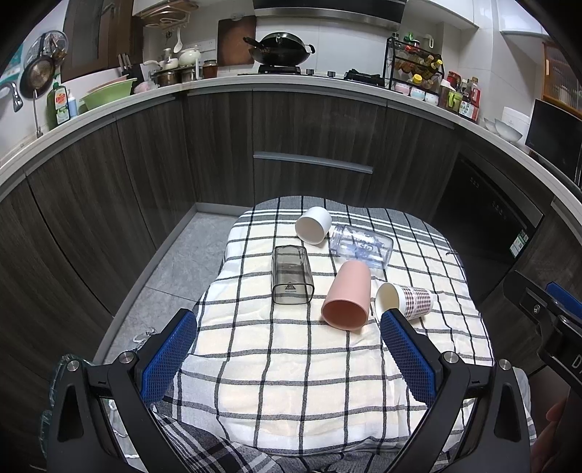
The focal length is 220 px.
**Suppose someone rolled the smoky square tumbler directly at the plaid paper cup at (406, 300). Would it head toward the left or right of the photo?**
Right

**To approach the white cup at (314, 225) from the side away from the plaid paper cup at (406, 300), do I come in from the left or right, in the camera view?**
Left

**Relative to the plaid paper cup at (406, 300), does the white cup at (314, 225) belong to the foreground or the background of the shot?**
The background

